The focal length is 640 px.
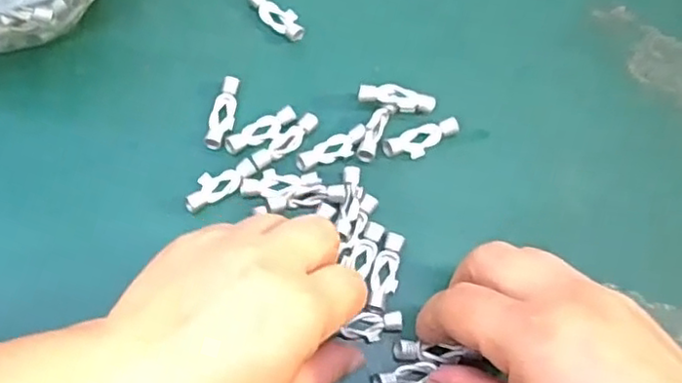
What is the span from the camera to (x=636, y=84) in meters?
0.351

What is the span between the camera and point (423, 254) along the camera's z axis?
1.007 feet

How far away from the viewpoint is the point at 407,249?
307 millimetres

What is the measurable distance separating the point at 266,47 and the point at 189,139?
0.067 meters

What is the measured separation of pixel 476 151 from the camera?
0.329 metres

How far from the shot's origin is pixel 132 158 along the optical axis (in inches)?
12.03

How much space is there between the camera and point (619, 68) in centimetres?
35.2

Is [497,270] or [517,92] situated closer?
[497,270]

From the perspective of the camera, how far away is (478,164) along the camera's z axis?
327 millimetres

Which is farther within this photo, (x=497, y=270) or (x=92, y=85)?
(x=92, y=85)

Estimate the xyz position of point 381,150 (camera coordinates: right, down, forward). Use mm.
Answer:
(19, -20, 321)

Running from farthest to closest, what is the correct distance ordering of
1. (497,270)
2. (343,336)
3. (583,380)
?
(343,336) > (497,270) > (583,380)

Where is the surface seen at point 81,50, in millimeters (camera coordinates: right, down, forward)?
(-137, -75, 324)

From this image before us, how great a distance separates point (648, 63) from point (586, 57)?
0.032 metres

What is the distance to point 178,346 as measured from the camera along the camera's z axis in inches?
8.25

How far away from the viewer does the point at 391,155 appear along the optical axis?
321mm

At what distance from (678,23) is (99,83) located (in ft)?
1.006

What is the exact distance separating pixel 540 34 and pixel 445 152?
0.086 metres

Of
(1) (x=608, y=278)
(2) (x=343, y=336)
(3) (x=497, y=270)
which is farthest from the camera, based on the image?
(1) (x=608, y=278)

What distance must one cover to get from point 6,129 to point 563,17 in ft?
0.966

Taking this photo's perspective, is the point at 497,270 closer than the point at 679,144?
Yes

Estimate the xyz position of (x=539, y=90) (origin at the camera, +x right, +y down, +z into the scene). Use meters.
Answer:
(0.098, -0.051, 0.343)

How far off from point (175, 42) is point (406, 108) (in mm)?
126
